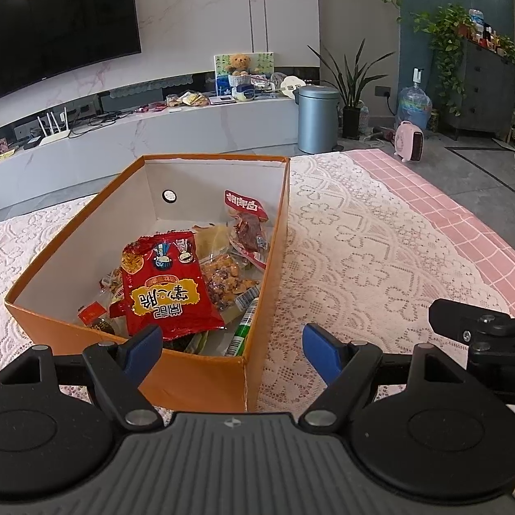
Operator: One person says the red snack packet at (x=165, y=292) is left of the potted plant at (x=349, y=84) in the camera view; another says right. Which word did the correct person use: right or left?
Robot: left
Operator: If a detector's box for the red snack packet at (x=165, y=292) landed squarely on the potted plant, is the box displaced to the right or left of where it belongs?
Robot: right
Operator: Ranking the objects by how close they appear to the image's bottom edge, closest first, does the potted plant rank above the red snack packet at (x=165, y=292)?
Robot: no
